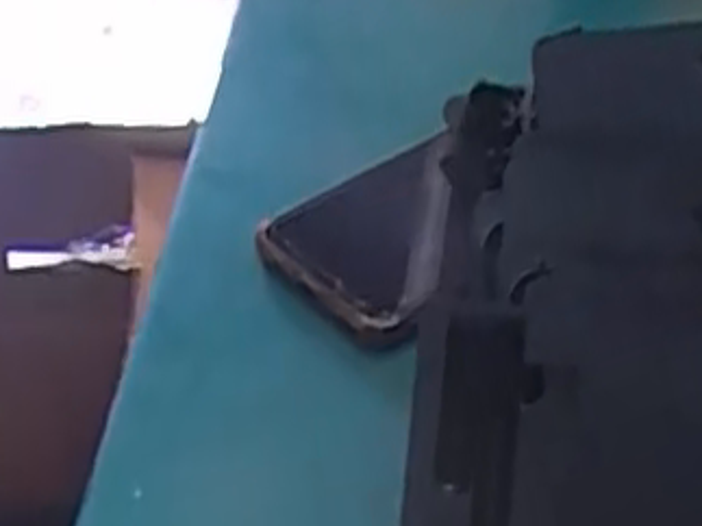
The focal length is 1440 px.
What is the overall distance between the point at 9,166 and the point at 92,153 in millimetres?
51

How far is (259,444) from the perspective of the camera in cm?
48.6

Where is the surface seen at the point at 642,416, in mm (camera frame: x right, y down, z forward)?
(85, 45, 421)

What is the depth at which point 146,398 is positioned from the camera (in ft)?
1.65

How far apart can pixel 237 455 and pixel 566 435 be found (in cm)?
12.0

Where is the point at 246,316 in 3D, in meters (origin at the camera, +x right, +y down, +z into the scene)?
(-0.039, 0.020, 0.544)

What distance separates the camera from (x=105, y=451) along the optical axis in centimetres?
47.9

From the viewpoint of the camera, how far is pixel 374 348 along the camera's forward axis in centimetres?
52.8

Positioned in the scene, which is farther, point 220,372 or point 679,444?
point 220,372

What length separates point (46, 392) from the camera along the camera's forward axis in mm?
963

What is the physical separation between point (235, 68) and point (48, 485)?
41.1cm

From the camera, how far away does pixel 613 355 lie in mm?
424

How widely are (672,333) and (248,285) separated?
0.617ft

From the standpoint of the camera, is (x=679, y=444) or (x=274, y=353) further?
(x=274, y=353)

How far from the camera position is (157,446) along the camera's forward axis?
1.588 ft

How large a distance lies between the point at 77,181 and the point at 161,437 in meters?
0.40

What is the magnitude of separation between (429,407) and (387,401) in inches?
3.08

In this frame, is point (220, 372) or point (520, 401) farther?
point (220, 372)

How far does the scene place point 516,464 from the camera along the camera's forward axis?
41.6 cm

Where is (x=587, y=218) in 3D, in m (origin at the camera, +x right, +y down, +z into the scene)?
(0.073, -0.014, 0.445)

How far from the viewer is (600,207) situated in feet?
1.46
